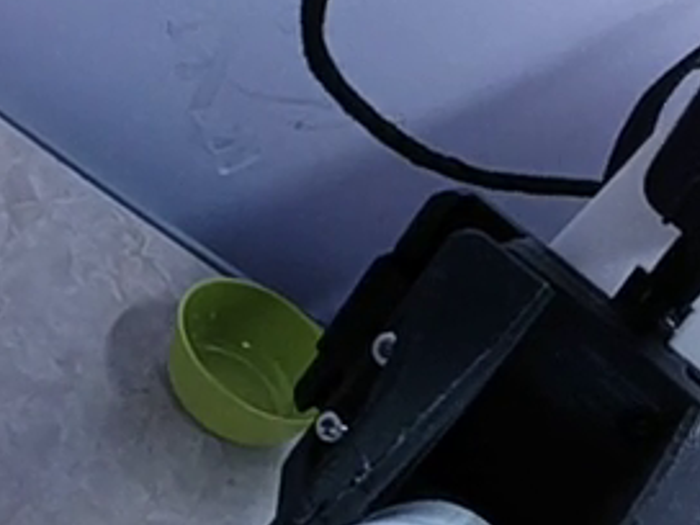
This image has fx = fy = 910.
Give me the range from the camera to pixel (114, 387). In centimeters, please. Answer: 51.3 centimeters
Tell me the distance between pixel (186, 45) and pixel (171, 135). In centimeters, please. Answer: 7.7 centimeters
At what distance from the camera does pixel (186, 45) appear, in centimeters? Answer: 67.9 centimeters
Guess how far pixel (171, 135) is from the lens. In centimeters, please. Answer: 71.6 centimeters
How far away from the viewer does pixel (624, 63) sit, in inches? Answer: 24.7 inches
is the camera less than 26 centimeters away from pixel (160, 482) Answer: No
